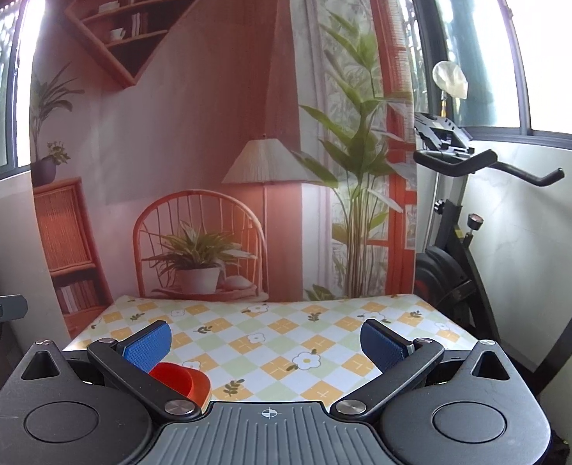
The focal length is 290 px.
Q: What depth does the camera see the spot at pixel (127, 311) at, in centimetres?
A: approx. 73.6 cm
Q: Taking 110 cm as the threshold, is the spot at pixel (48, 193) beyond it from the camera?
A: no
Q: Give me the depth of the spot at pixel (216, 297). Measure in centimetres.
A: approx. 90.5 cm
